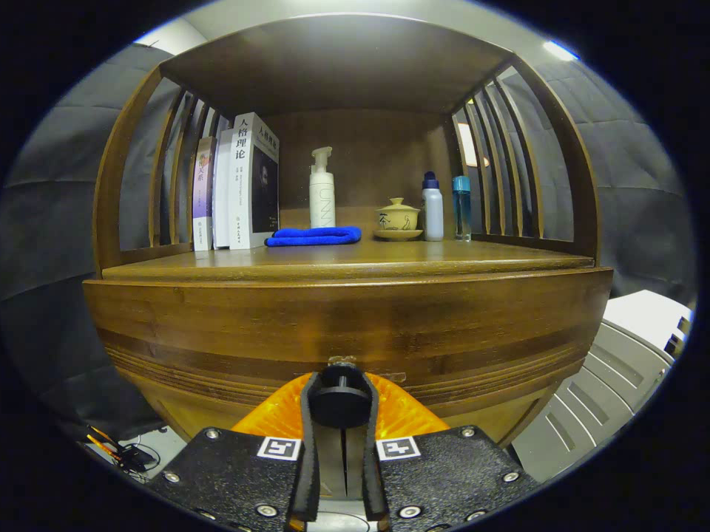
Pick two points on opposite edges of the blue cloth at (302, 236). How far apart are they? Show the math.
Actual size: about 14.5 cm
Opposite edges: (267, 238), (361, 234)
Apparent size = sqrt((361 - 267)^2 + (238 - 234)^2) = 94 px
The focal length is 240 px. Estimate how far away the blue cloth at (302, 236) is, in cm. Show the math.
Depth = focal length * actual size / apparent size = 240 * 14.5 / 94 = 37.0 cm
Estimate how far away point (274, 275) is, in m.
0.17
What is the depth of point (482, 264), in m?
0.17
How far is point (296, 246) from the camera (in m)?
0.36
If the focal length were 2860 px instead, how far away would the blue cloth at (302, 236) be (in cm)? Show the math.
Depth = focal length * actual size / apparent size = 2860 * 14.5 / 94 = 441.2 cm
